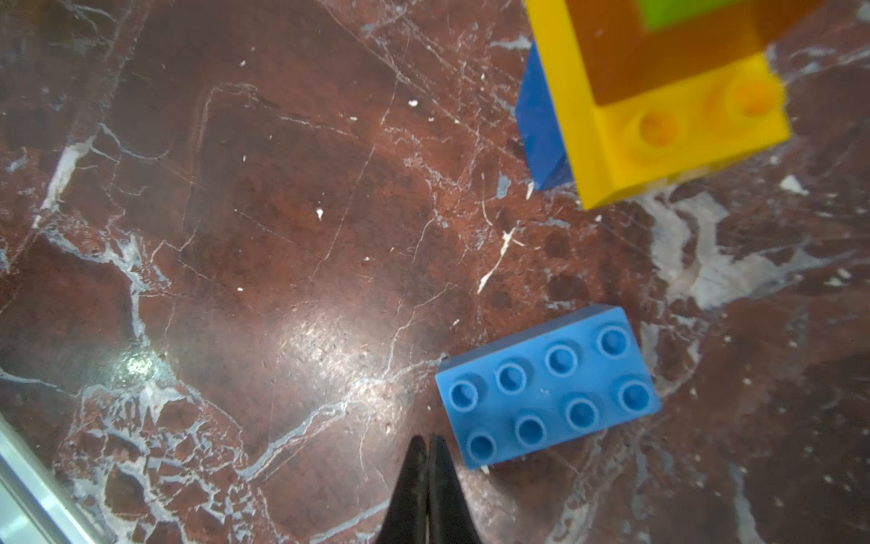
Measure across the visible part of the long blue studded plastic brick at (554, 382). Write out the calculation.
Actual span ~ 6.3 cm
Endpoints: (450, 419), (640, 353)
Span in pixels = sqrt((640 - 450)**2 + (419 - 353)**2) = 201 px
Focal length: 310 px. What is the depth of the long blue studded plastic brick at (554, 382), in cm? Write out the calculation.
Depth = focal length * actual span / span in pixels = 310 * 6.3 / 201 = 9.7 cm
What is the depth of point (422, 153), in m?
0.13
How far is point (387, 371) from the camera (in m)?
0.13
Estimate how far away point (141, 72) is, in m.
0.15
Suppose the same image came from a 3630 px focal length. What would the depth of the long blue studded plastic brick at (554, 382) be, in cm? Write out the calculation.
Depth = focal length * actual span / span in pixels = 3630 * 6.3 / 201 = 113.8 cm
